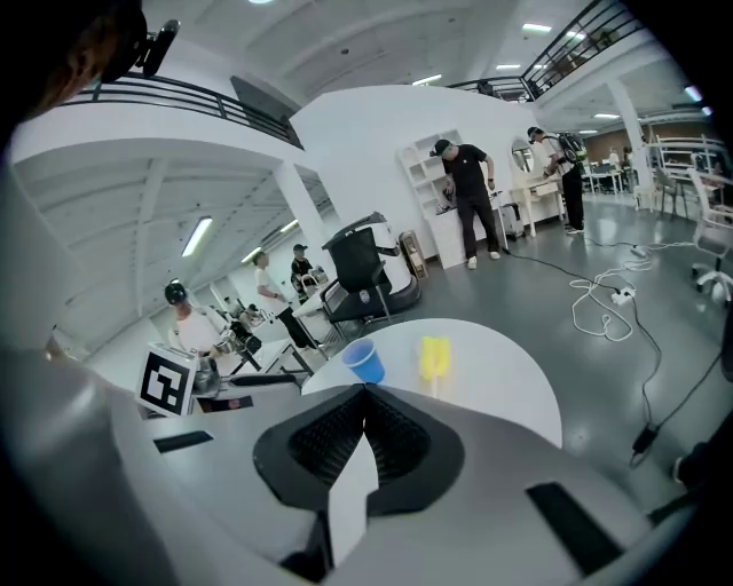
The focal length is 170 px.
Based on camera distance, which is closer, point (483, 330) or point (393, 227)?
point (483, 330)

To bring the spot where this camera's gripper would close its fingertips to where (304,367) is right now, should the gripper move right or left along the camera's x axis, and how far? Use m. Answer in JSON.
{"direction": "left", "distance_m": 0.538}

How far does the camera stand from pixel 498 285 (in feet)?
4.913

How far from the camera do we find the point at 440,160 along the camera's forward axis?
2.035 m

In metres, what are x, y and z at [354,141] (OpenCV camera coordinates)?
(-0.193, -2.534, 2.187)

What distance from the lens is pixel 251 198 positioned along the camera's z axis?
2.511 metres

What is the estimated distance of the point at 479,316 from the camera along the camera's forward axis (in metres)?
1.309

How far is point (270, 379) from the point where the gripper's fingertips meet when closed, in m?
0.188

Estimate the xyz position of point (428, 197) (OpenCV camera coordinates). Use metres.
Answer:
(0.939, -1.541, 2.298)

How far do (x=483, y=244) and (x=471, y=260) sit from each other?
2.661 feet

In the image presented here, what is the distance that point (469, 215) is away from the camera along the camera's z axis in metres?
1.861

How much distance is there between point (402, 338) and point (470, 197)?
2204 millimetres

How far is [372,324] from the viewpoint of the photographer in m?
1.936

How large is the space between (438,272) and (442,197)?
1.155m

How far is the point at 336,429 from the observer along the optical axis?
80 millimetres

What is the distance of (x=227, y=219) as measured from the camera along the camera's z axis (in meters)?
2.649

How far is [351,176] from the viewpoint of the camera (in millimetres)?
2479

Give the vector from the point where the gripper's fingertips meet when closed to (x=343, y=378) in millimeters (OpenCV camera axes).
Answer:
(-48, 132, 277)

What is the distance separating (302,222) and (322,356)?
1779 mm

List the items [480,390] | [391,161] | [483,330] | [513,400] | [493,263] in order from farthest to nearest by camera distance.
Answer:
[391,161]
[493,263]
[483,330]
[480,390]
[513,400]

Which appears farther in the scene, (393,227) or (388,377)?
(393,227)

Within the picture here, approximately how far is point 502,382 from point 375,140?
3251 mm

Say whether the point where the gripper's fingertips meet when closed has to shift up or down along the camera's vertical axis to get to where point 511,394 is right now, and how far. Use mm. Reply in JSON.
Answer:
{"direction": "down", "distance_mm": 80}

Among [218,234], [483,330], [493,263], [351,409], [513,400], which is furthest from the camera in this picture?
[218,234]

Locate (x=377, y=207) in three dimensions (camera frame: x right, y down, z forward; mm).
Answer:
(178, -1513, 2641)

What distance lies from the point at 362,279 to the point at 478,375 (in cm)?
140.8

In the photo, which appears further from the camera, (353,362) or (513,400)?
(353,362)
